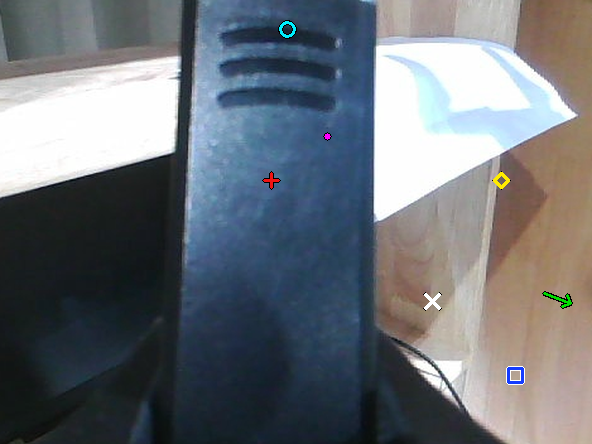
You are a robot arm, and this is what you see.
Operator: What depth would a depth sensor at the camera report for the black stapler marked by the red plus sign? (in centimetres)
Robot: 9 centimeters
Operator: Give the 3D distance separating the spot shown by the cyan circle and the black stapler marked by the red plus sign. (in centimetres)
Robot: 2 centimeters
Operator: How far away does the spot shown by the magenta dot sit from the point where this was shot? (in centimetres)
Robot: 9 centimeters
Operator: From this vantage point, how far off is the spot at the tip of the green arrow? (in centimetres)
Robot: 73 centimeters
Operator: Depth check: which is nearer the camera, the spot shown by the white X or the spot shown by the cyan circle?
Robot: The spot shown by the cyan circle
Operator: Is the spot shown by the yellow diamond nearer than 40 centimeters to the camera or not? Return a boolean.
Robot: False
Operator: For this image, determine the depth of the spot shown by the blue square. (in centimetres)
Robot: 77 centimeters
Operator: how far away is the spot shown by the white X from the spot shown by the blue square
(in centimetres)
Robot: 13 centimeters
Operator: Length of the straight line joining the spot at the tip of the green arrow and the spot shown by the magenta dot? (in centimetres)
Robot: 71 centimeters
